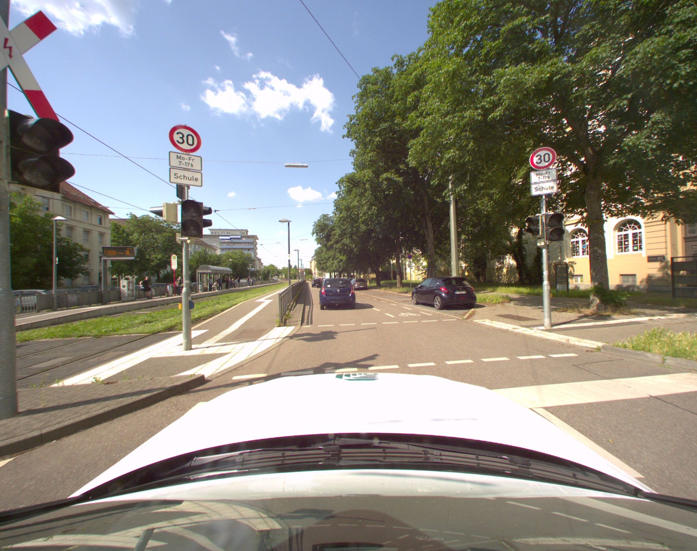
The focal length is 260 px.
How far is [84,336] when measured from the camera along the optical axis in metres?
7.48

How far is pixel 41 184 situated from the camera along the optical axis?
2827mm

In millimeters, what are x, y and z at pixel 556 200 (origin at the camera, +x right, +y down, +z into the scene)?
(7830, -2809, 10034)

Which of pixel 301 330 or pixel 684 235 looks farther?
pixel 684 235

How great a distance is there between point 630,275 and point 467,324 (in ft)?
59.6

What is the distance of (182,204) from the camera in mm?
5406

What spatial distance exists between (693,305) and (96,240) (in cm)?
7069

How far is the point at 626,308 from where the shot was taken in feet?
27.6

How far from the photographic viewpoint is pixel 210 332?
7292mm

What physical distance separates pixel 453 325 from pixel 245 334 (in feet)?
19.4

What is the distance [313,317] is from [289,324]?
1619 mm

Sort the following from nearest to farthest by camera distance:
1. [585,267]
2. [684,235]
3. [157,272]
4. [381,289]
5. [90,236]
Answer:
1. [684,235]
2. [585,267]
3. [381,289]
4. [157,272]
5. [90,236]

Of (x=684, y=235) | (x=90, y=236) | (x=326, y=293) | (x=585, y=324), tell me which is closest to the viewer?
(x=585, y=324)

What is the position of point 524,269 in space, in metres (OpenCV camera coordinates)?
(18.22, -0.50, 27.75)

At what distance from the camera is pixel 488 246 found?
66.3ft

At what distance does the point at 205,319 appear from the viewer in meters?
10.7

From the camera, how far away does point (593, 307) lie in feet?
29.5

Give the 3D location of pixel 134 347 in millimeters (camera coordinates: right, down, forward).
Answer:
(-5004, 1668, 5972)

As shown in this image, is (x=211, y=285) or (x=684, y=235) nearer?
(x=684, y=235)

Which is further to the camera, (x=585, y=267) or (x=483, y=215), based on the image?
(x=585, y=267)

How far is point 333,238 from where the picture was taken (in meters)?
31.8

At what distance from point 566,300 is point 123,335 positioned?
57.0ft

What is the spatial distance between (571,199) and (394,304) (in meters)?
8.56
